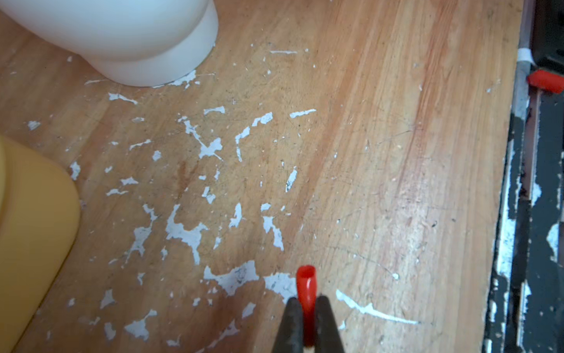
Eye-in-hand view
Prompt: I'm wondering how far the spot at pixel 201,323 is from the sleeve at 306,283. (in centimetres) Format: JSON
Response: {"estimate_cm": 9.4}

Prompt: What's the straight distance from the spot at pixel 283,164 over to the spot at pixel 72,304 (centimetres)? Format: JSON
Response: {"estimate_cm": 14.0}

Prompt: How far away does the spot at pixel 283,164 sit from the point where this was shot (centimetres)? Format: JSON
Response: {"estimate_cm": 17.8}

Prompt: Quick one: how much further out is the spot at pixel 72,304 than the sleeve at 306,283 (centimetres)? Format: JSON
Response: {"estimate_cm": 7.0}

Prompt: How much is the distance from the spot at pixel 521,243 to the spot at pixel 528,303 (centimetres)? Format: JSON
Response: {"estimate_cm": 3.5}

